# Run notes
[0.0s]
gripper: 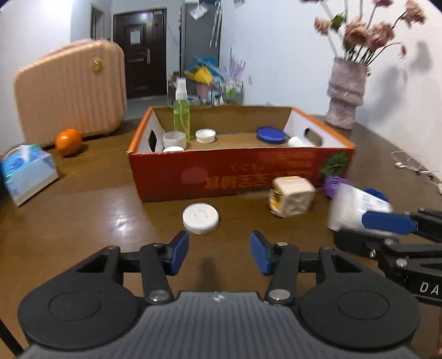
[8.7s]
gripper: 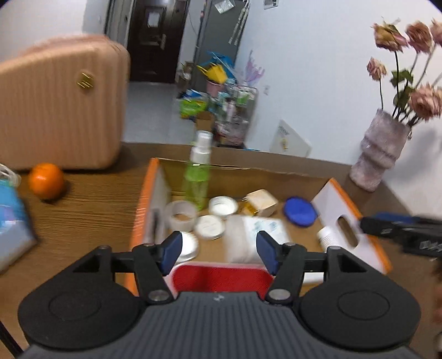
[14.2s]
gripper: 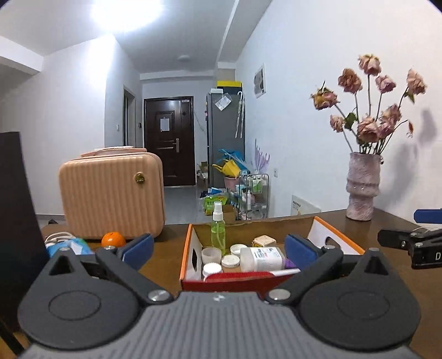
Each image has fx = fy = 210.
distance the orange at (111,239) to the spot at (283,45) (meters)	1.903
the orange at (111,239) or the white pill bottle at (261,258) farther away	orange
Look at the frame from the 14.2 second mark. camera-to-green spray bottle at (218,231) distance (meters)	0.451
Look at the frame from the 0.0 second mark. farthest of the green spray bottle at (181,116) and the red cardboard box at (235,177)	green spray bottle
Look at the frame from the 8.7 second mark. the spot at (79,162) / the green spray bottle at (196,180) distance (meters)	0.230
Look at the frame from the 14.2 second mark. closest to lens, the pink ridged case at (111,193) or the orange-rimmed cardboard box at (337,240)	orange-rimmed cardboard box
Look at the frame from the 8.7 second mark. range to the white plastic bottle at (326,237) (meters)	0.300
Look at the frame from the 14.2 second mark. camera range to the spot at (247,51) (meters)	2.558
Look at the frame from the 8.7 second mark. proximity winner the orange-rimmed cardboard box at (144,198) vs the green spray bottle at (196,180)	orange-rimmed cardboard box
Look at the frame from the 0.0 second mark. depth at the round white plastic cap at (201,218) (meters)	0.227
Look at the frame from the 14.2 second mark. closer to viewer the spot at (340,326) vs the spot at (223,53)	spot at (340,326)
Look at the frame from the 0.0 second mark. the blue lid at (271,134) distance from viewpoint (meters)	0.431
